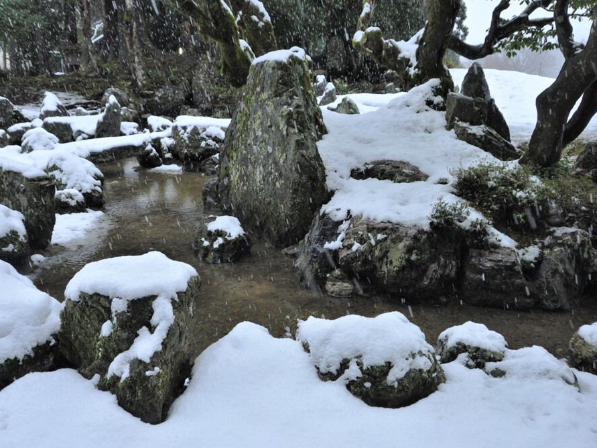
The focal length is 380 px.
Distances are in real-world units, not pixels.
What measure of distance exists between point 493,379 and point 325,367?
61.1 inches

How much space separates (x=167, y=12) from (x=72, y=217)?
99.3ft

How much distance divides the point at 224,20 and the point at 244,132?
4.77m

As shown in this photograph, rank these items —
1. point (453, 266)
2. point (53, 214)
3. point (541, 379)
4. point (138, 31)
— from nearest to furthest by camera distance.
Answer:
point (541, 379)
point (453, 266)
point (53, 214)
point (138, 31)

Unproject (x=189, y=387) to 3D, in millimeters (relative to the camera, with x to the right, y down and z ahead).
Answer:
(-973, 1449, 3318)

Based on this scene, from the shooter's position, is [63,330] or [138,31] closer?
[63,330]

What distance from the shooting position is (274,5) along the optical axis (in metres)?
26.9

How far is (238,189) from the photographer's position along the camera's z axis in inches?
351

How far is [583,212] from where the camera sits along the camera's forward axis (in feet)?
21.2

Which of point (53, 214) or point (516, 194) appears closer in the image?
point (516, 194)

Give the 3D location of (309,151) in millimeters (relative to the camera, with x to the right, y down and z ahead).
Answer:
(222, -1460, 7570)

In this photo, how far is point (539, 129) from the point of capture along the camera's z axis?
8.02 m

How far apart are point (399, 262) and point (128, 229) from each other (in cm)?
653

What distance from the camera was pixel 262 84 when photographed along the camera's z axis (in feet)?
27.5

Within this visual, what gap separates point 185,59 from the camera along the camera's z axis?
32.7 metres

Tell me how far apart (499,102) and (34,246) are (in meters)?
22.2

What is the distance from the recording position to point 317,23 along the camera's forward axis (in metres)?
27.8

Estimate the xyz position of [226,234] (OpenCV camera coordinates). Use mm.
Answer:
(-1462, 209, 7536)

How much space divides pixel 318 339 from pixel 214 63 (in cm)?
2956

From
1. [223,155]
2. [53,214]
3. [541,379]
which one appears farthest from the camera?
[223,155]

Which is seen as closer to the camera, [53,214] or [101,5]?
[53,214]

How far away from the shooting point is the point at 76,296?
3366mm

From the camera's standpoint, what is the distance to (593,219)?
253 inches
